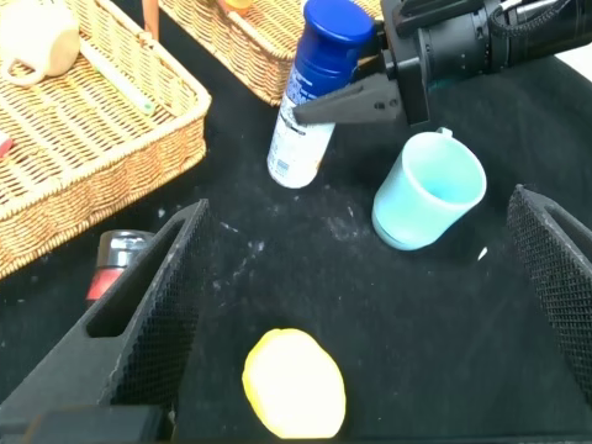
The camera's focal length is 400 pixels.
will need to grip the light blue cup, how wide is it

72 mm

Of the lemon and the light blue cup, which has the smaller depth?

the lemon

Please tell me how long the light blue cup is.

112 mm

